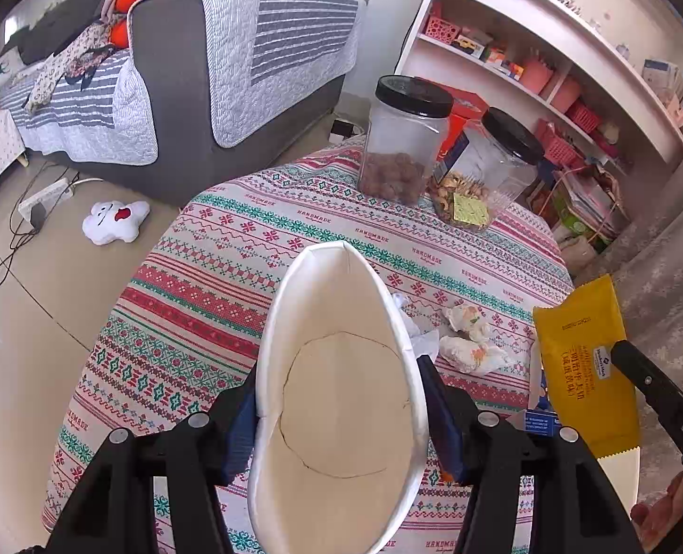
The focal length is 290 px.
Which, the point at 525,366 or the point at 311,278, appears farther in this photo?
the point at 525,366

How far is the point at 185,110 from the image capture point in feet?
1.213

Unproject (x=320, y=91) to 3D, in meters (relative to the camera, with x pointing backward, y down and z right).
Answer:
(-0.763, -0.575, -0.064)

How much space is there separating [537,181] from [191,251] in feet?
4.317

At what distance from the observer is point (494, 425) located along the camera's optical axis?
0.065m

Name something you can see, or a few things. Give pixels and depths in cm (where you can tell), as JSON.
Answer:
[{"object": "yellow wrapper", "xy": [586, 366]}, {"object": "noodle bowl", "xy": [340, 404], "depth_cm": 10.8}]

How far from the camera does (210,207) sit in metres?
0.315

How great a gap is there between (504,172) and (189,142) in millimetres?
496

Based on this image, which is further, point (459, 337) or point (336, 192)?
point (336, 192)

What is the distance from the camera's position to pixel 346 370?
11.4 centimetres

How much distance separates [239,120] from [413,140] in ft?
1.081

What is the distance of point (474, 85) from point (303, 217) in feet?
3.413

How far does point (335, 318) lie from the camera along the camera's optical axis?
0.120 meters

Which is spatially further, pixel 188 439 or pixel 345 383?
pixel 345 383

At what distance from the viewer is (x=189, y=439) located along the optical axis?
6.1 cm

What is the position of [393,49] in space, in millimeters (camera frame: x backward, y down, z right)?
(-842, -869, 194)

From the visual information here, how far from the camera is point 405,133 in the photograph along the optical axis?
0.298m

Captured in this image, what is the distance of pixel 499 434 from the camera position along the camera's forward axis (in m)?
0.061
